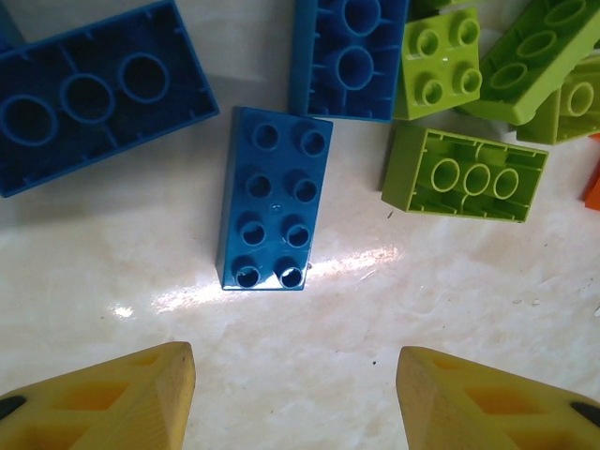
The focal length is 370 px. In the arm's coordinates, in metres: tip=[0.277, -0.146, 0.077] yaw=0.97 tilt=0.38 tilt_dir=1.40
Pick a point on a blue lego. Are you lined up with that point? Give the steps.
Blue lego: pixel (272, 200)
Where the gripper would land: (256, 289)
Offset right in the picture ≈ 0.006 m
Offset up in the picture ≈ 0.032 m
Picture right, in the arm's axes = (cos(yaw), sin(yaw)) = (cos(0.97), sin(0.97)) = (0.565, 0.825)
Picture up, in the arm's axes = (-sin(yaw), cos(yaw)) = (-0.825, 0.565)
Move = offset right · picture right + offset up · picture up = 0.006 · (0.565, 0.825) + 0.032 · (-0.825, 0.565) = (-0.023, 0.023) m
New position = tip + move = (0.277, -0.146) + (-0.023, 0.023) = (0.254, -0.123) m
Distance to move = √((-0.023)² + 0.023²) = 0.033 m
Lined up (within 0.02 m)? 0.033 ≥ 0.02, so no
